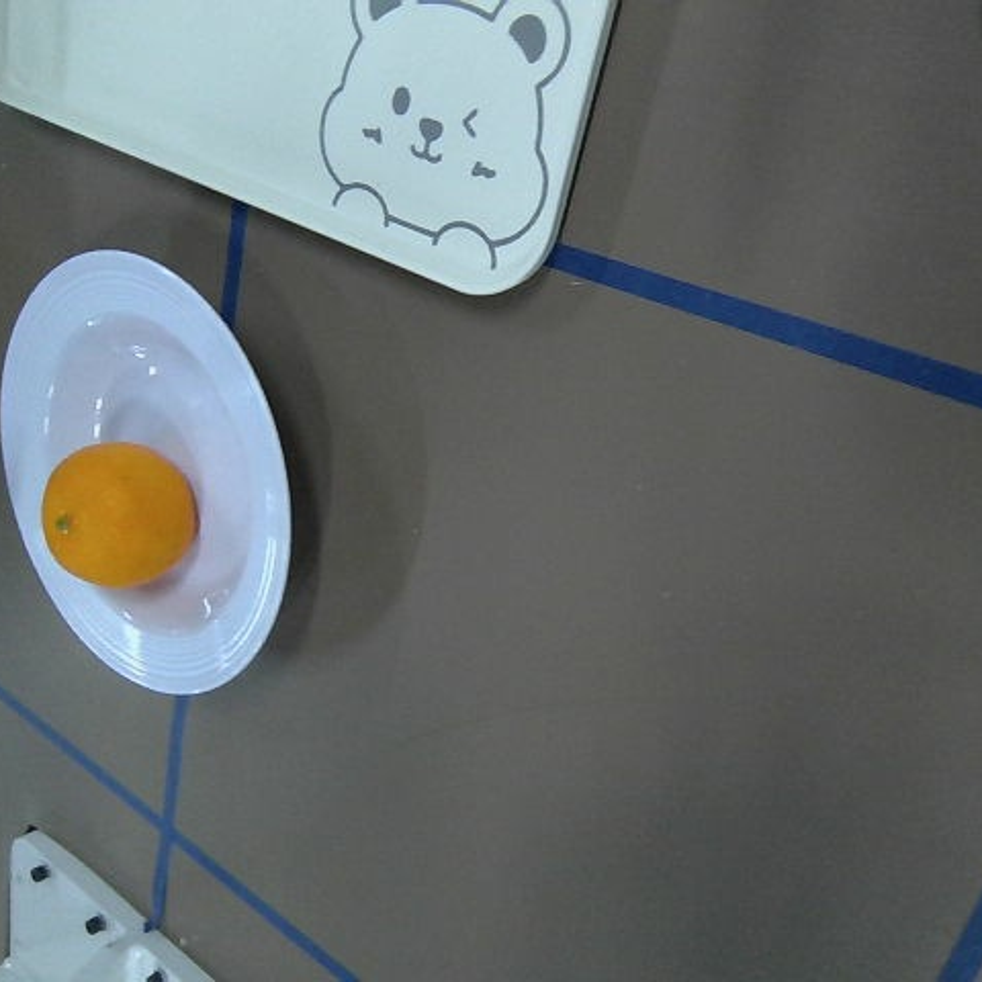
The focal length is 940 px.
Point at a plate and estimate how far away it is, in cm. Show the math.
Pixel: (117, 356)
Edge pixels: (86, 253), (205, 690)
Apparent span = √((205 − 86)² + (690 − 253)²) = 453 px
Actual span ≈ 21.7 cm
Distance = focal length × actual span ÷ apparent span = 940 × 21.7 ÷ 453 = 45.0 cm
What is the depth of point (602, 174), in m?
0.340
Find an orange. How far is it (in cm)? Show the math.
Pixel: (117, 502)
Edge pixels: (118, 442), (118, 586)
Apparent span = 586 − 442 = 144 px
Actual span ≈ 7.1 cm
Distance = focal length × actual span ÷ apparent span = 940 × 7.1 ÷ 144 = 46.3 cm
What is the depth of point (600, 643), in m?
0.377
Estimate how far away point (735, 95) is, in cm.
31.0
